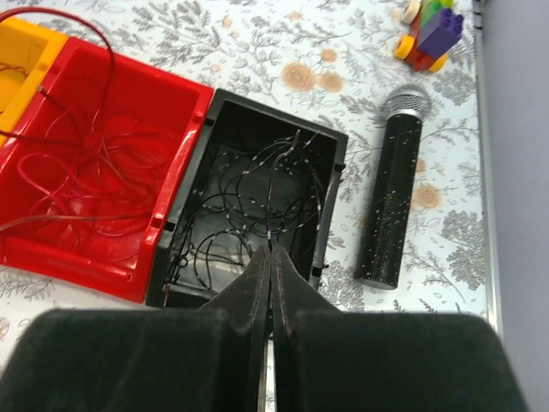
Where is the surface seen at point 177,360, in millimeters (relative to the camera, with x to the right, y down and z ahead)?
(-9, 14, 31)

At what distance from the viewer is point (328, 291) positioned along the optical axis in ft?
1.080

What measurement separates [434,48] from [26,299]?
49.3 centimetres

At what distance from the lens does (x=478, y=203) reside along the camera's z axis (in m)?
0.398

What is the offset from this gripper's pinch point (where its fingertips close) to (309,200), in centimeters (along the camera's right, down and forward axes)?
(3.5, -2.8, 18.3)

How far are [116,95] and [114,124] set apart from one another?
3.4cm

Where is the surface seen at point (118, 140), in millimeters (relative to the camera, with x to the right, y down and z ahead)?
(-151, -67, 324)

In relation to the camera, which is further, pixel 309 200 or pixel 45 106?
pixel 309 200

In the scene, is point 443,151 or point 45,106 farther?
point 443,151

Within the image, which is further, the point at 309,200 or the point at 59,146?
the point at 309,200

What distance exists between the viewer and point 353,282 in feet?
1.108

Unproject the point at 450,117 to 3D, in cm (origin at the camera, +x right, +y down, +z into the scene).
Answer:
(22.6, -11.9, 42.9)

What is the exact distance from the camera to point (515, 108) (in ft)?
1.433

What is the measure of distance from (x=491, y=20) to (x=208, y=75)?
46.0cm

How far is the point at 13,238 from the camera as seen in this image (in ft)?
0.796

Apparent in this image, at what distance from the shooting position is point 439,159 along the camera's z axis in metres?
0.405

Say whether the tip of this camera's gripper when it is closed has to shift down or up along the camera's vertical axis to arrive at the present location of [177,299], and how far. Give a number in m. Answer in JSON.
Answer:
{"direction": "down", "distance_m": 0.049}

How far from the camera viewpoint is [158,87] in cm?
28.1

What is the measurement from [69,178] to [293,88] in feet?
0.823

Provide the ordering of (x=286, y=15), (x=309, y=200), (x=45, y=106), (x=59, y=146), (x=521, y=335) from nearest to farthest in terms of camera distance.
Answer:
(x=45, y=106), (x=59, y=146), (x=309, y=200), (x=521, y=335), (x=286, y=15)

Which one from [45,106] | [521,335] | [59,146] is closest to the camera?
[45,106]

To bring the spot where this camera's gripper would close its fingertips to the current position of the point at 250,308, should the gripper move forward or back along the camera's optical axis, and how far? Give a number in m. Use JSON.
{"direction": "back", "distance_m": 0.070}

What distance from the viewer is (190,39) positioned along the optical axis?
0.379 m

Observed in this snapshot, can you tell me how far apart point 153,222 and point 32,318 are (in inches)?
5.58

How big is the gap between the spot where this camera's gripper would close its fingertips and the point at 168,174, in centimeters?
13.4

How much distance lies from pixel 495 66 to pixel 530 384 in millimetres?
420

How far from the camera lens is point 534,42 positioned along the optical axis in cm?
43.1
